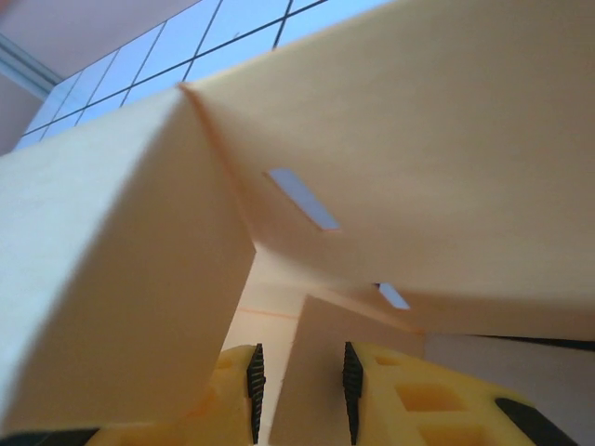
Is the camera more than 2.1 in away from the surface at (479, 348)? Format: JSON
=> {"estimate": true}
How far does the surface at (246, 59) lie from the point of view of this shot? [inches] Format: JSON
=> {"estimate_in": 10.3}
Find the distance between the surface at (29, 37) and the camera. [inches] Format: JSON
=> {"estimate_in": 21.8}
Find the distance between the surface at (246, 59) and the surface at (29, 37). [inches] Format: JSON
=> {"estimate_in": 19.7}
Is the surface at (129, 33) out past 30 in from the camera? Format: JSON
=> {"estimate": false}
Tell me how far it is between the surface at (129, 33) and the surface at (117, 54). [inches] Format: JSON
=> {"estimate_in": 1.9}
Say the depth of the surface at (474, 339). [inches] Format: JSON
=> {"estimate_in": 4.1}
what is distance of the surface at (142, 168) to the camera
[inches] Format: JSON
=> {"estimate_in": 2.1}
